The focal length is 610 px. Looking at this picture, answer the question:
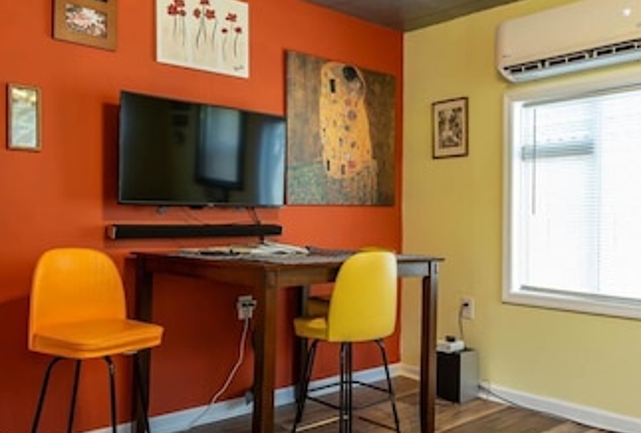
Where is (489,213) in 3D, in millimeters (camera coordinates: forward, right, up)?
(3769, 1076, 19)

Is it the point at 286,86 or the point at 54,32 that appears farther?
the point at 286,86

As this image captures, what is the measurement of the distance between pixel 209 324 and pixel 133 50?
4.78 ft

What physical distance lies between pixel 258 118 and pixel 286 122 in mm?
286

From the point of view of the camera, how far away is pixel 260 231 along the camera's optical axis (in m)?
3.61

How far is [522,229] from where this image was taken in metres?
3.62

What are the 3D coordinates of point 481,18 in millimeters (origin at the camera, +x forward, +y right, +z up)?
(3785, 1027, 1251)

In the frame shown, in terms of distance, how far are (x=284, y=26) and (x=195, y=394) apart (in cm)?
215

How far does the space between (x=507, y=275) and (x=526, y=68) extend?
1232 mm

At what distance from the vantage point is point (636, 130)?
3.07 meters

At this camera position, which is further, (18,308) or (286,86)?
(286,86)

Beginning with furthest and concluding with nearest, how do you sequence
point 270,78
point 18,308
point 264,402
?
1. point 270,78
2. point 18,308
3. point 264,402

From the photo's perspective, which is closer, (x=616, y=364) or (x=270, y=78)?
(x=616, y=364)

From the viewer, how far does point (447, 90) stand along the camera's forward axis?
158 inches

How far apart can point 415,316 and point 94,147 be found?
7.63 feet

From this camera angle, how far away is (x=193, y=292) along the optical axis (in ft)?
11.0

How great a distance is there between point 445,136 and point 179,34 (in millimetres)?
1756

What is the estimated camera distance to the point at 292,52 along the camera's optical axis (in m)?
3.76

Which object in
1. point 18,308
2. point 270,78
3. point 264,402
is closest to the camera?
point 264,402

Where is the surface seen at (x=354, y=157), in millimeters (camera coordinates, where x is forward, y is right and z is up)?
(4069, 240, 387)

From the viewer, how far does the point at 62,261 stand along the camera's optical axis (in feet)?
8.97

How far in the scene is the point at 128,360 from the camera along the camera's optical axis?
10.5ft

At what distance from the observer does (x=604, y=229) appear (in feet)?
10.6
